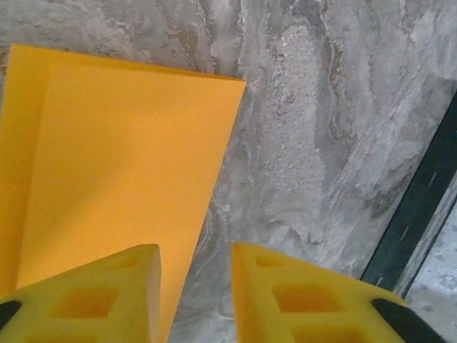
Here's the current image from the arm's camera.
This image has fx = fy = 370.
Tell me whether the paper at (111, 146) is above or below the gripper axis in the wrist view, and how far. (Unit: centimeters) Jog 1.7 centimetres up.
Should you shift left or right to be lined up with the paper at (111, 146)? Pretty sure it's left.
How far away along the pointing direction is the paper at (111, 146) from the gripper fingertips (centimeters)? Roughly 2.9 centimetres ahead of the tips.
